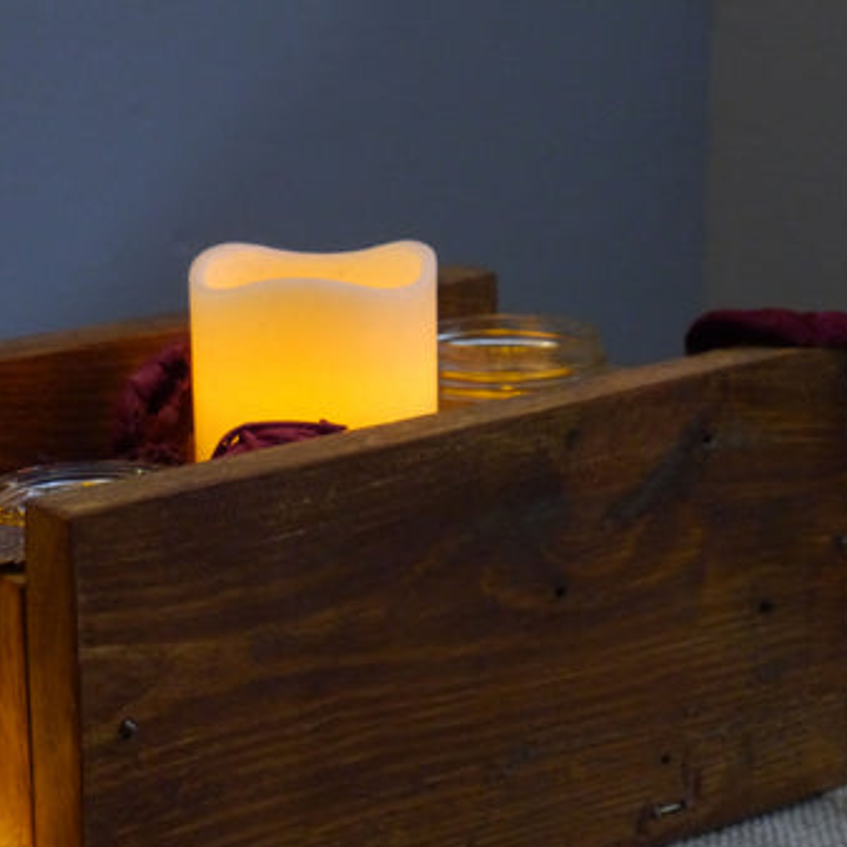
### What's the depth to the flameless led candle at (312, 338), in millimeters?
1102 mm

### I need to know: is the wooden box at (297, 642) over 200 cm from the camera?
No

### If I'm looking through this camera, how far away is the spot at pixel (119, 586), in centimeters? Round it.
96 cm

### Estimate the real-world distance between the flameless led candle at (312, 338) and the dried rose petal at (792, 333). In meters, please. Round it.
0.15 m

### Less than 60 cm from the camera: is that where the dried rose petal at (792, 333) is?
No

